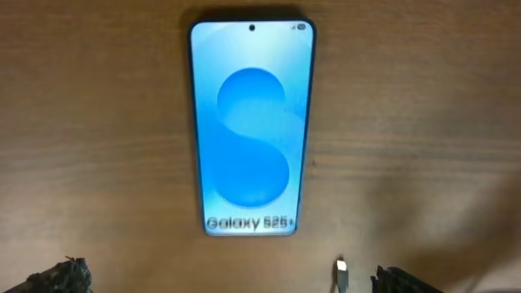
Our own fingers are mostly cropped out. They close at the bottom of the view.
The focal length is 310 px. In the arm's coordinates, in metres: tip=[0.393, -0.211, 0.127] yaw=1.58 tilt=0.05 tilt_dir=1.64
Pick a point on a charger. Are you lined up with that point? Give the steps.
Charger: at (341, 276)
Where the gripper would land: (229, 139)
Error right in the picture ≈ 0.102 m
Error up in the picture ≈ -0.135 m
Picture right, in the arm's axes = (cos(yaw), sin(yaw)) = (cos(1.58), sin(1.58)) = (-0.009, 1.000)
Picture up, in the arm's axes = (-sin(yaw), cos(yaw)) = (-1.000, -0.009)
Move = error right · picture right + error up · picture up = 0.102 · (-0.009, 1.000) + (-0.135) · (-1.000, -0.009) = (0.134, 0.103) m
Target = tip + move = (0.393, -0.211) + (0.134, 0.103) = (0.527, -0.108) m
Length of the move = √(0.134² + 0.103²) = 0.169 m
Lined up (within 0.02 m)? 0.169 ≥ 0.02, so no
